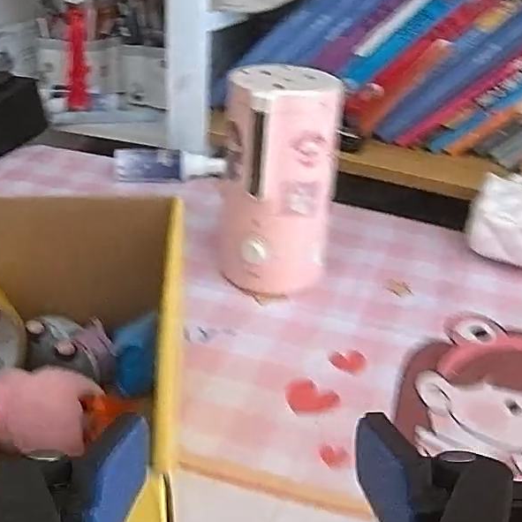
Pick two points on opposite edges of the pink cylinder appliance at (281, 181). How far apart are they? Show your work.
True size ≈ 8.3 cm
Edge pixels: (222, 178), (334, 185)
Apparent size = √((334 − 222)² + (185 − 178)²) = 112 px
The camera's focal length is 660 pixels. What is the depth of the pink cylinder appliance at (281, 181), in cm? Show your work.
Depth = focal length × true size ÷ apparent size = 660 × 8.3 ÷ 112 = 48.9 cm
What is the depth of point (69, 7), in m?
0.682
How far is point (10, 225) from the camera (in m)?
0.389
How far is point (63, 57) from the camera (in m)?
0.902
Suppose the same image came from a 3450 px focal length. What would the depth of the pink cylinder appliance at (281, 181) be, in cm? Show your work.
Depth = focal length × true size ÷ apparent size = 3450 × 8.3 ÷ 112 = 255.7 cm
